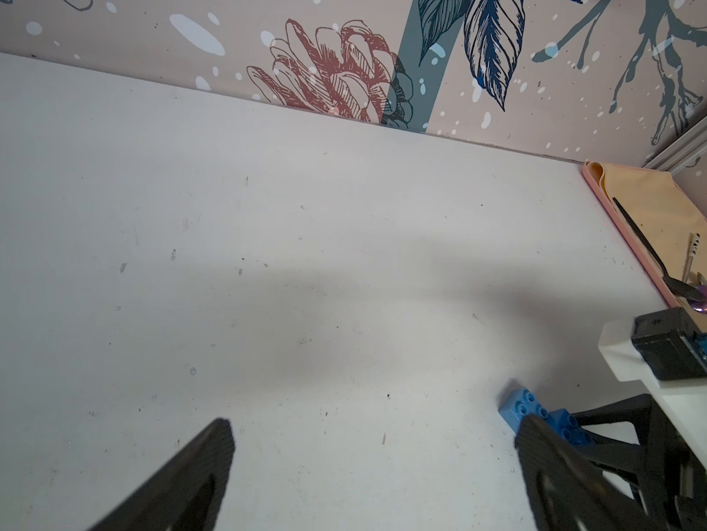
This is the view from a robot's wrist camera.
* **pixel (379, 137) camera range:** 18.3 in.
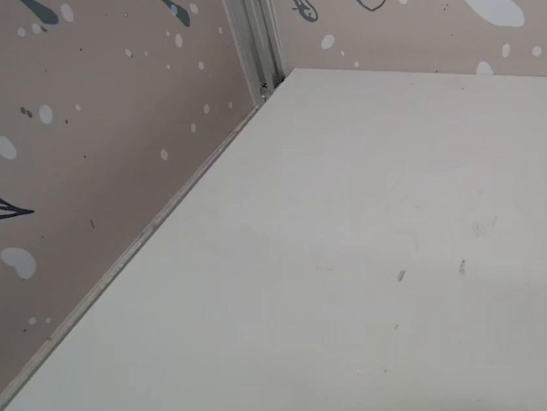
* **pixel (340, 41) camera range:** 21.5 in.
